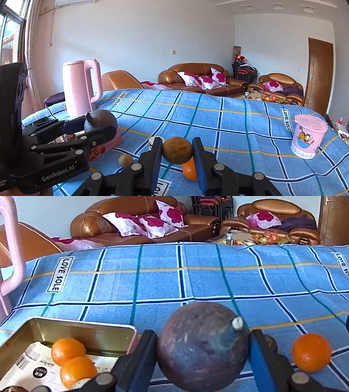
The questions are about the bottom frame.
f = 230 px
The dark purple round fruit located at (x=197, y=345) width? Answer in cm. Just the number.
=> 4.5
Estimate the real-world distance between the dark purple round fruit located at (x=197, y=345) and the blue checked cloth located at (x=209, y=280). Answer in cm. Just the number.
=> 29.9
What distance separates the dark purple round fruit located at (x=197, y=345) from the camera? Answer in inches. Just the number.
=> 3.9
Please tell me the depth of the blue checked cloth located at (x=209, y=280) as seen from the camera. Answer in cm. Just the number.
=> 39.6
